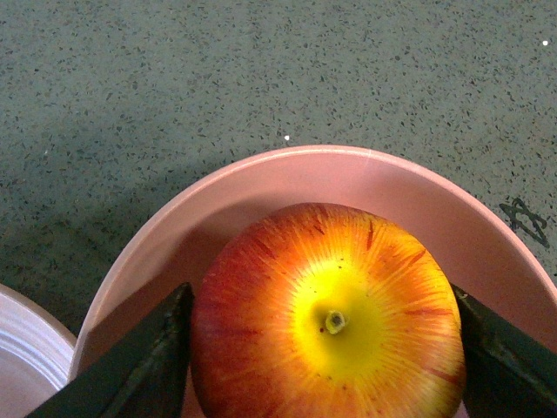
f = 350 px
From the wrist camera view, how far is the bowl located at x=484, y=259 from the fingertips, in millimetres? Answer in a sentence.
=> Right now, the bowl located at x=484, y=259 is 56 millimetres from the gripper tips.
